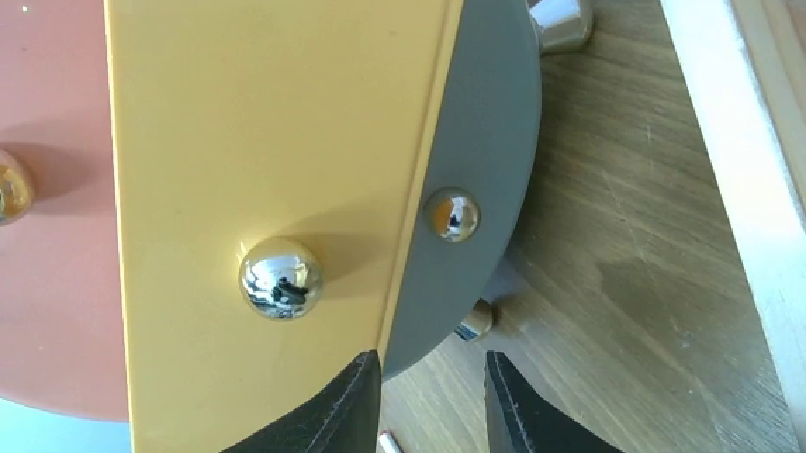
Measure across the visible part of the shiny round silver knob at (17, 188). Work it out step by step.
Physical size ≈ 1.6 cm
Opposite edges: (17, 161), (17, 218)
Apparent size = 218 − 161 = 57 px
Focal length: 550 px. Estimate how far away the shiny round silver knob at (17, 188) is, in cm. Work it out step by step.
Depth = focal length × physical size ÷ apparent size = 550 × 1.6 ÷ 57 = 15.4 cm
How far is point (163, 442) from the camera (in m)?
0.173
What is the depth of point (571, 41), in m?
0.230
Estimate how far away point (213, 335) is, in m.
0.158
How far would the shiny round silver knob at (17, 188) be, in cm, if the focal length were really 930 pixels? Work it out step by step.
Depth = focal length × physical size ÷ apparent size = 930 × 1.6 ÷ 57 = 26.1 cm
